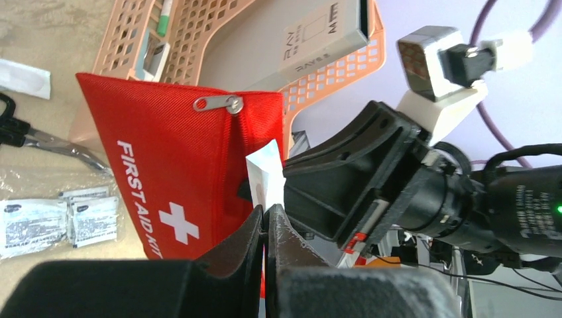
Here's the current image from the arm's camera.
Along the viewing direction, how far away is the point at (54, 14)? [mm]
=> Roughly 307 mm.
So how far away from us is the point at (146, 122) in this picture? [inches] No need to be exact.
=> Roughly 7 in.
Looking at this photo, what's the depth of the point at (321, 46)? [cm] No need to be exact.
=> Roughly 26 cm.
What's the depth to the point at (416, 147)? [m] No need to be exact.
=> Roughly 0.18 m.
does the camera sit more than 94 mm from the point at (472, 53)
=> Yes.
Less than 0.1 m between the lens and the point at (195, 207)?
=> No.
